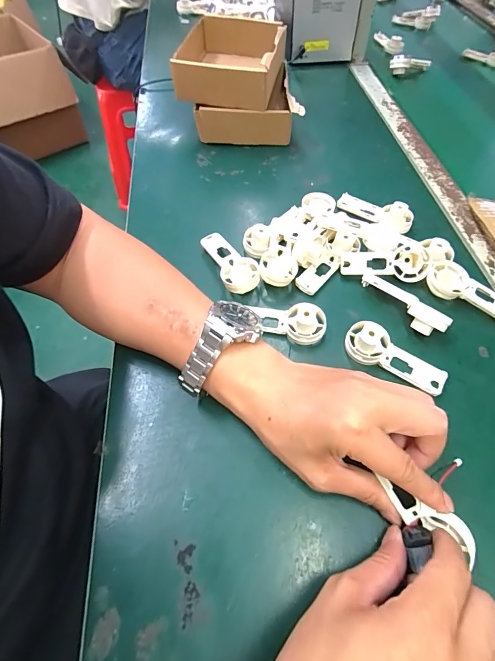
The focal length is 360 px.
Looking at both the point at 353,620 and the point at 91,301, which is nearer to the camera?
the point at 353,620

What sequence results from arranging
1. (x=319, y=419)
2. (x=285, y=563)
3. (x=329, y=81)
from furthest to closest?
(x=329, y=81)
(x=285, y=563)
(x=319, y=419)

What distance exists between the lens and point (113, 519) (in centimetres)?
29.4

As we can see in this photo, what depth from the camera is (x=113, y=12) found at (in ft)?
3.098

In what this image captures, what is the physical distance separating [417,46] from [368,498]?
1045 mm

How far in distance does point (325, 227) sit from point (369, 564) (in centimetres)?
30.1

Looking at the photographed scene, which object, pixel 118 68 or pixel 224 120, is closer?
pixel 224 120

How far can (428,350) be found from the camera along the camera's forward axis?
0.342m

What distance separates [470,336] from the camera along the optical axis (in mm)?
343

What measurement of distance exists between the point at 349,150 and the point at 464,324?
313mm

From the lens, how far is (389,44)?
0.706 metres

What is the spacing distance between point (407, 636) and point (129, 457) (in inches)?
8.57

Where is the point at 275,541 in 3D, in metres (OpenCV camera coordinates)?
(0.023, 0.146, 0.277)

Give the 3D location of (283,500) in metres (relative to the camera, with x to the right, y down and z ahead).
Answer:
(0.030, 0.123, 0.289)

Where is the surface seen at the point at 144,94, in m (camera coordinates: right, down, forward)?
(-0.177, -0.424, 0.617)

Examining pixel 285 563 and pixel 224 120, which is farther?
pixel 224 120

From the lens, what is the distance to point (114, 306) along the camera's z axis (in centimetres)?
31.6

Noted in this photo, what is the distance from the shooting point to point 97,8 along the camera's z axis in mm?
941

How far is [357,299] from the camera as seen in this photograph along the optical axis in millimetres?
378

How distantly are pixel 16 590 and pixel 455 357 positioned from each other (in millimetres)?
406

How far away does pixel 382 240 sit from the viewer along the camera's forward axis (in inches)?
15.27

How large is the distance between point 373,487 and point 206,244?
0.938ft

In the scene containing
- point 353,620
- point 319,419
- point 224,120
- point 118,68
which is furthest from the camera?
point 118,68
